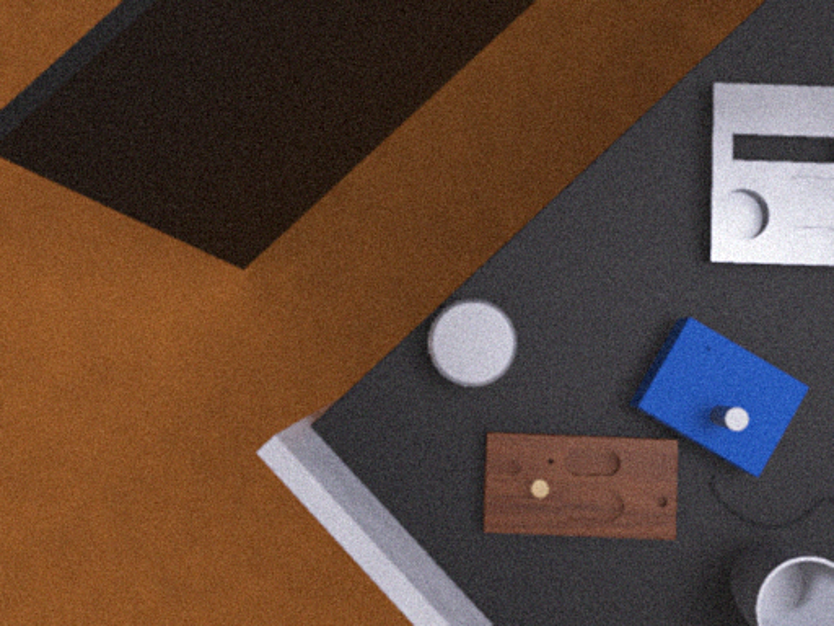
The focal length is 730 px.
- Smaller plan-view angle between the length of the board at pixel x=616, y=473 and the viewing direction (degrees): 86
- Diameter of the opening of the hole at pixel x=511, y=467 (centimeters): 1.7
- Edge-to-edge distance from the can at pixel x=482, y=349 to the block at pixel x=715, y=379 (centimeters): 12.9
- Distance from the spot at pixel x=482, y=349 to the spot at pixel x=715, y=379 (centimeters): 22.7
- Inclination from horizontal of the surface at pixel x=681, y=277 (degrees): 0
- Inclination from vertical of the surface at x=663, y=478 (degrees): 90
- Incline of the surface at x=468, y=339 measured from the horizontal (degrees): 0
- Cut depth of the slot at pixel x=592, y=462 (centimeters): 0.8
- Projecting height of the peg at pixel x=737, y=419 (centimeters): 3.7
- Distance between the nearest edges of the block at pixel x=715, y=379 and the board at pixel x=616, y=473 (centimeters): 0.7
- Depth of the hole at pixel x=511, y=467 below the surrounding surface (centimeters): 0.5
